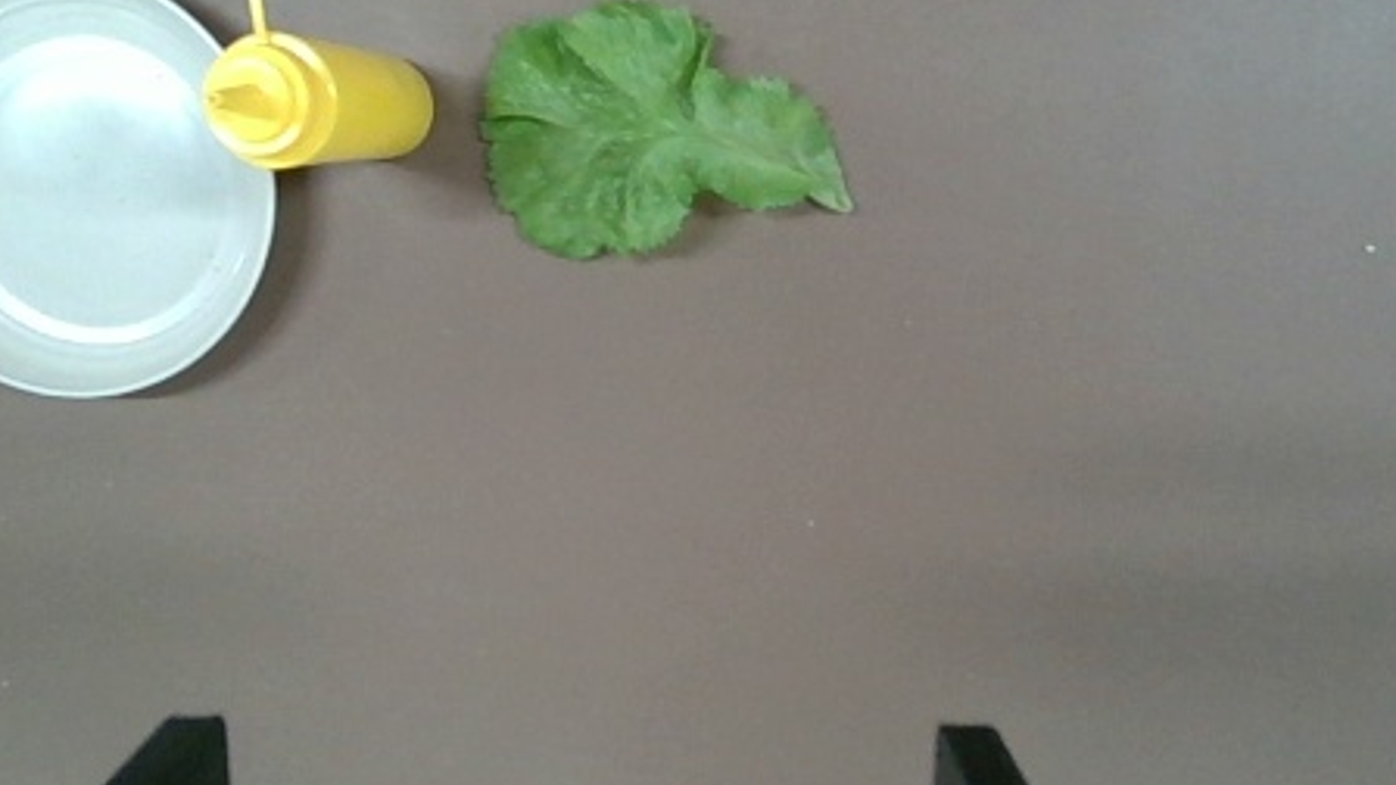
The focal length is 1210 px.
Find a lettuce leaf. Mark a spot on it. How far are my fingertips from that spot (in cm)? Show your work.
Where the fingertips would meet: at (592, 752), depth ≈ 16.4 cm
Lettuce leaf: at (618, 123), depth ≈ 54.3 cm
Forward = object depth - fingertip depth = 54.3 - 16.4 = 37.9 cm
Right of the fingertips ≈ -1.3 cm
Down from the fingertips ≈ -14.5 cm
Total distance = sqrt(forward^2 + right^2 + down^2) = sqrt(37.9^2 + (-1.3)^2 + (-14.5)^2) = 40.6 cm
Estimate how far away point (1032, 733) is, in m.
0.583
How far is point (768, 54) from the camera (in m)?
0.547
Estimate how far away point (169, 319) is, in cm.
56.9
